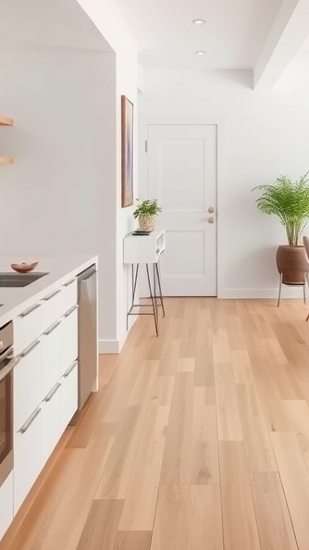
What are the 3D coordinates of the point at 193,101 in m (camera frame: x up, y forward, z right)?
(2.06, 6.59, 0.46)

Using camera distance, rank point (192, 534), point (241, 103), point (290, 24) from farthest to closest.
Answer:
point (241, 103) > point (290, 24) > point (192, 534)

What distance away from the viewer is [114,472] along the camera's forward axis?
2.78m

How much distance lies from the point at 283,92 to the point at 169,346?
139 inches

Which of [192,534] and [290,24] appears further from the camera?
[290,24]

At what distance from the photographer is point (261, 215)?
6731 millimetres

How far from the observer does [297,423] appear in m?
3.27

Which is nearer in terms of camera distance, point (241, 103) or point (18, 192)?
point (18, 192)

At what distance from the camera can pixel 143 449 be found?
2995mm

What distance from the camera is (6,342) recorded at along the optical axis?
2.11m

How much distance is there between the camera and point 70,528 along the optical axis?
235cm

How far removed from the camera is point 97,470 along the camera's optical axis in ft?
9.18

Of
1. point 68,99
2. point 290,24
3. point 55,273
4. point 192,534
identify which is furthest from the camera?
point 68,99

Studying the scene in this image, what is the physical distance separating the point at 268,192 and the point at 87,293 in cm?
372

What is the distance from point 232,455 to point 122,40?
3.39 meters

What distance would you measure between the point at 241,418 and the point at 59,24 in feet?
8.69

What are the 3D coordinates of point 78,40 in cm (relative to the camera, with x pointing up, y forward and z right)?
(164, 388, -54)

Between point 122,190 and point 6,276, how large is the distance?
188 centimetres

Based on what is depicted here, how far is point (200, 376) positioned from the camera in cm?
409

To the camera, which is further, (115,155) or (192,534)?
(115,155)

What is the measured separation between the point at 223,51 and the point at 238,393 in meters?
3.56

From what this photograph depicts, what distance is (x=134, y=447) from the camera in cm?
302

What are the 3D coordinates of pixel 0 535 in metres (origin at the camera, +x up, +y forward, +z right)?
(-0.89, 2.13, -0.53)
